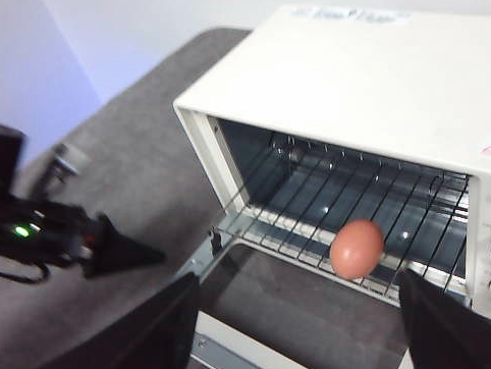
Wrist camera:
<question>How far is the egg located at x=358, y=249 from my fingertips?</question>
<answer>about 30.4 cm</answer>
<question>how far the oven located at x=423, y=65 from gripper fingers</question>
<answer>about 32.7 cm</answer>
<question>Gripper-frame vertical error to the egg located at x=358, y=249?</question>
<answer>down by 14.3 cm</answer>
